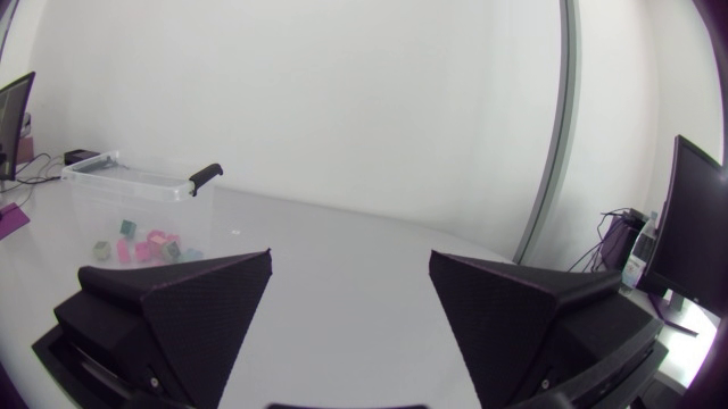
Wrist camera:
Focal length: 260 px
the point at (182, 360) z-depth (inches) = 1.8
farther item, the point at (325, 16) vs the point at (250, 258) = point at (325, 16)
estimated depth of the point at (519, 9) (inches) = 24.4
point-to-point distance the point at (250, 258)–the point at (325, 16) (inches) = 31.4
